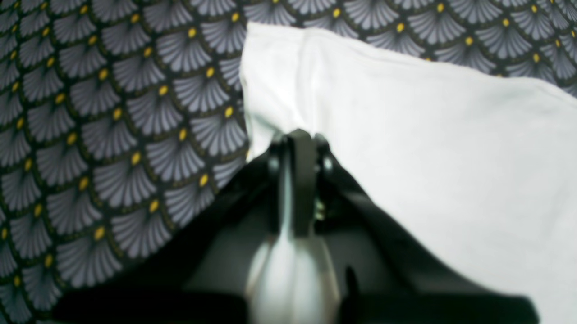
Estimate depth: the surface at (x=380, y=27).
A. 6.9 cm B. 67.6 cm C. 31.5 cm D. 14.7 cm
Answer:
D.
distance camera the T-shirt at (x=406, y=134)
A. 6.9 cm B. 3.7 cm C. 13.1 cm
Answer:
C.
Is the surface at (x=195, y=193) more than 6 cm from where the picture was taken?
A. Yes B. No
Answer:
A.
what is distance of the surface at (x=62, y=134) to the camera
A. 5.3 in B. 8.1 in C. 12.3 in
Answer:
A.
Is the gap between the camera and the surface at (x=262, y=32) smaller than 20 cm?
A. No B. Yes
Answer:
B.
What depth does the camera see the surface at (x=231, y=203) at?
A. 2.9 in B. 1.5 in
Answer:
A.
